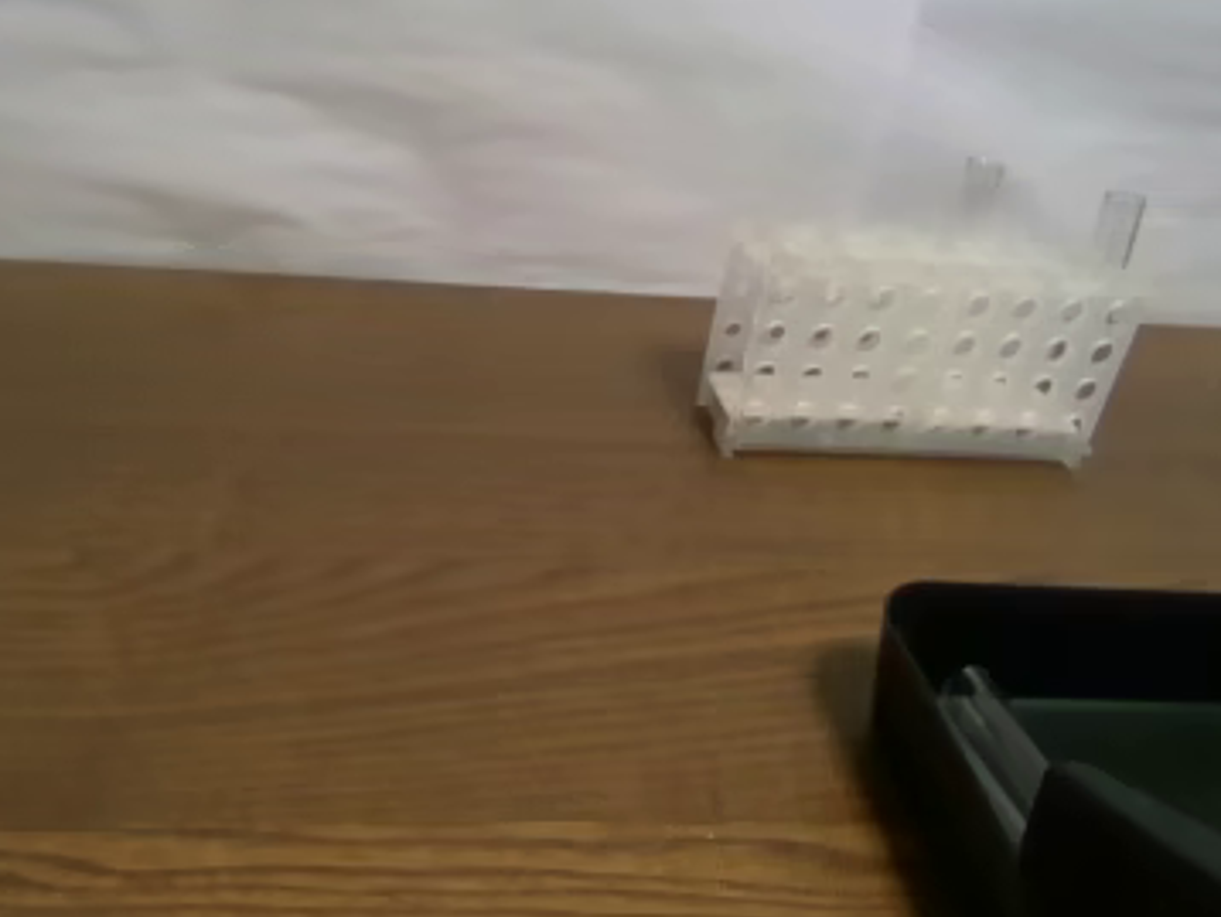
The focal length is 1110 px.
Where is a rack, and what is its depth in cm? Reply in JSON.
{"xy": [915, 346], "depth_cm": 48.4}
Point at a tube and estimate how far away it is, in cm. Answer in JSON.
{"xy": [1120, 226], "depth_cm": 65.8}
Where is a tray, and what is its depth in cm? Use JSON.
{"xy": [1215, 744], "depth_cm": 36.4}
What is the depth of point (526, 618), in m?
0.388
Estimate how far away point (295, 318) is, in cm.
58.3
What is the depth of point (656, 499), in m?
0.463
